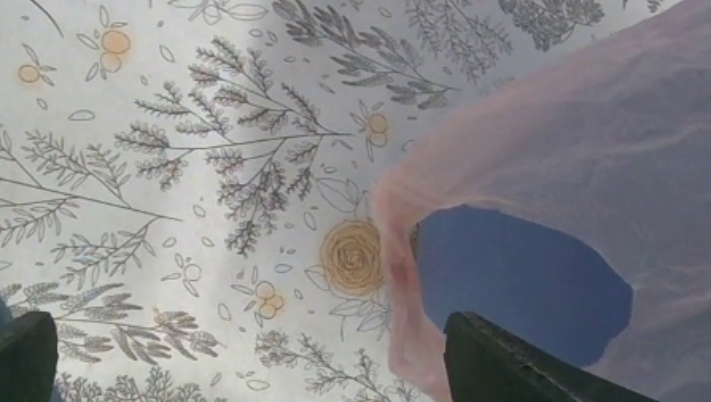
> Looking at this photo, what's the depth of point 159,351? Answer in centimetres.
30.3 centimetres
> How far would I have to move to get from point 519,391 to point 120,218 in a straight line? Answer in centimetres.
23.3 centimetres
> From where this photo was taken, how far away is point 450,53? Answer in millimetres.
392 millimetres
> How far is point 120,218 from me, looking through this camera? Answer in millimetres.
302 millimetres
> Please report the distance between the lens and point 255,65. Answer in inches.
13.4 inches
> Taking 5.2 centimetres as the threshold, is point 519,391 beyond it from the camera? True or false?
True
